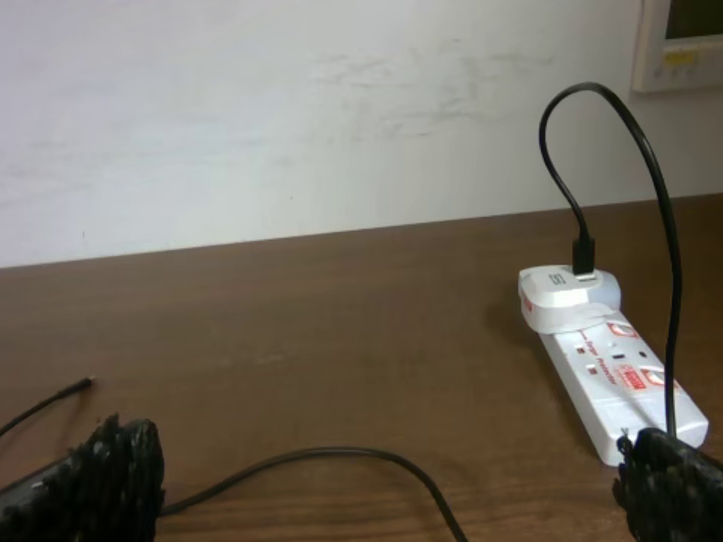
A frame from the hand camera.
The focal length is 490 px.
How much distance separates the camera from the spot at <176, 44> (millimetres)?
532 mm

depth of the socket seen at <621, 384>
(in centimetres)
30 cm

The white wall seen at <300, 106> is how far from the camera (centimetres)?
56 cm

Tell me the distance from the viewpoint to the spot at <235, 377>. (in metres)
0.40 m

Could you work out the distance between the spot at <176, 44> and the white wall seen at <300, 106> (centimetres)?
14 cm

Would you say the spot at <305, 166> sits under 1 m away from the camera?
yep

